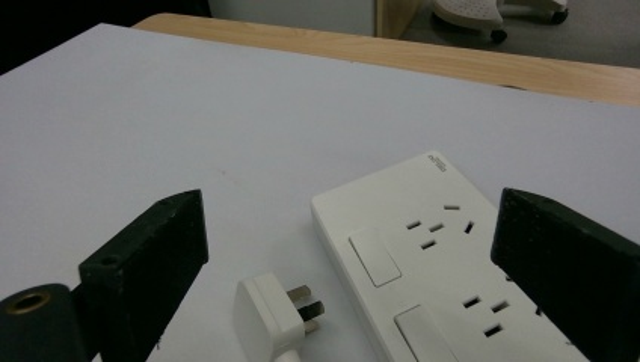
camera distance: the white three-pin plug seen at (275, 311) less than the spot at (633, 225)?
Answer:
yes
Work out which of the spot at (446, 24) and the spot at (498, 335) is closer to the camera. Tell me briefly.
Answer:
The spot at (498, 335), I think.
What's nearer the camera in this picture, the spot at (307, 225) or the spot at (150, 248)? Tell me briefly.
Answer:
The closer one is the spot at (150, 248).
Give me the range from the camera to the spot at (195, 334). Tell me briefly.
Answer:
I'd estimate 16.5 centimeters.
